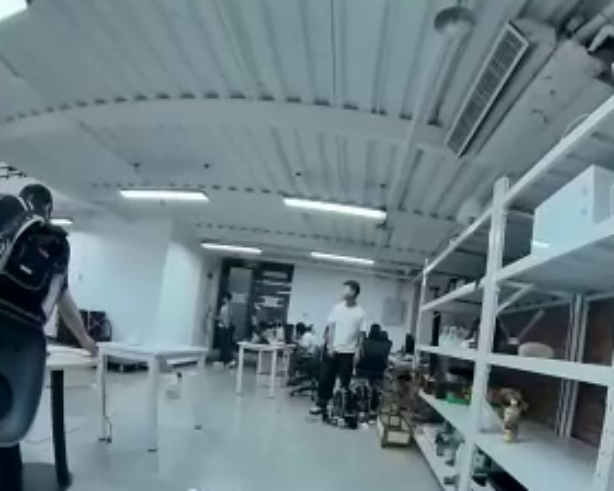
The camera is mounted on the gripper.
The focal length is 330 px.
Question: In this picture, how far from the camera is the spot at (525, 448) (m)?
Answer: 1.030 m

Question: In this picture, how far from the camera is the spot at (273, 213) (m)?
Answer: 5.638 m

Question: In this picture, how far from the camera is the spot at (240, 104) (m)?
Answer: 3.026 m

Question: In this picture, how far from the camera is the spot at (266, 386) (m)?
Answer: 5.488 m

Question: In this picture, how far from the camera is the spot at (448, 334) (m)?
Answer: 2.463 m

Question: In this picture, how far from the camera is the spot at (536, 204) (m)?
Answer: 1.511 m

